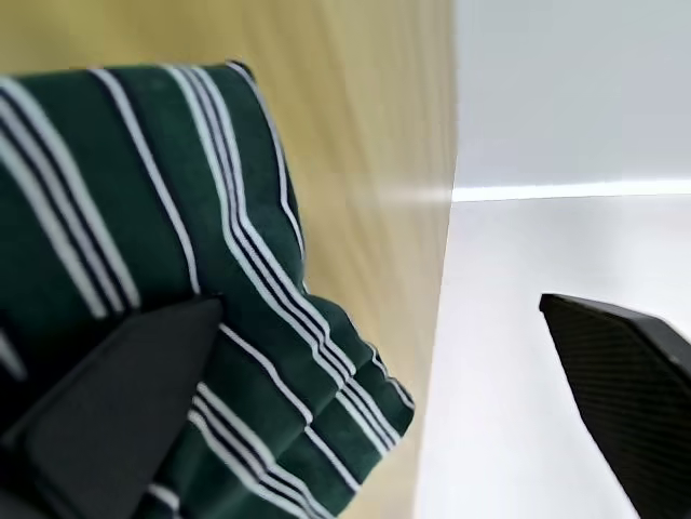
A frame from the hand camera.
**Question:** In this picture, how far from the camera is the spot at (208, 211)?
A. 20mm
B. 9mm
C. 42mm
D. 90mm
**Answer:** D. 90mm

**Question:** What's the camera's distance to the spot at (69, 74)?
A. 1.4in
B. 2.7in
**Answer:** B. 2.7in

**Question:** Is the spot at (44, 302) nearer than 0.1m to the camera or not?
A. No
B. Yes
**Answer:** B. Yes

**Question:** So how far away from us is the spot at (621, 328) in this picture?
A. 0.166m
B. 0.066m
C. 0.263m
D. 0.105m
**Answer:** B. 0.066m

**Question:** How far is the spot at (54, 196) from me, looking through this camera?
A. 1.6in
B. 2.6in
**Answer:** B. 2.6in

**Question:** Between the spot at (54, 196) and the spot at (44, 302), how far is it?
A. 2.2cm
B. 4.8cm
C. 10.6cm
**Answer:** A. 2.2cm

